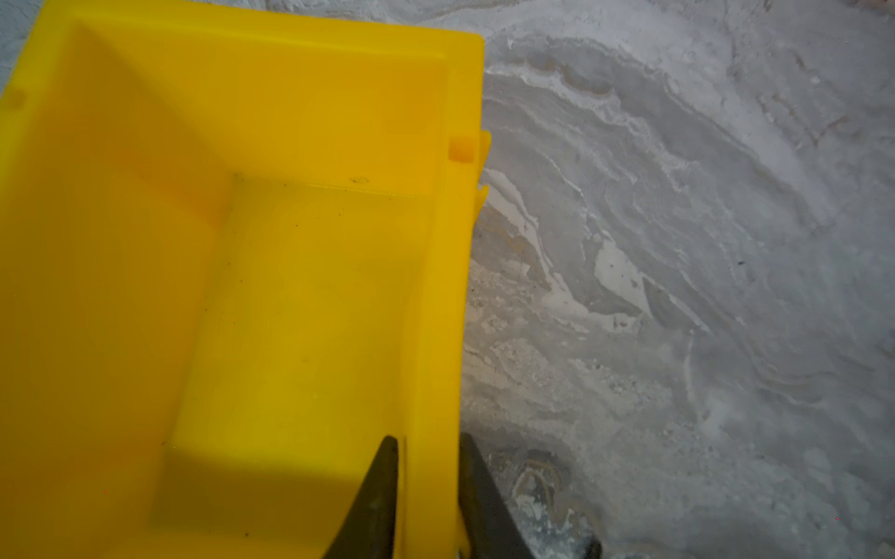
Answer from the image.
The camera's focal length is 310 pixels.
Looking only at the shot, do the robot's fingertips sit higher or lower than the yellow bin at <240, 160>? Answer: Lower
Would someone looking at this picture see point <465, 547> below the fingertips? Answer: Yep
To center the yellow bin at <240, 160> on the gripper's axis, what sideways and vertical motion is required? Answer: Left 0.081 m, then up 0.067 m
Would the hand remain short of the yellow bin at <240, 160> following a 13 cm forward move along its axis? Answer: Nope
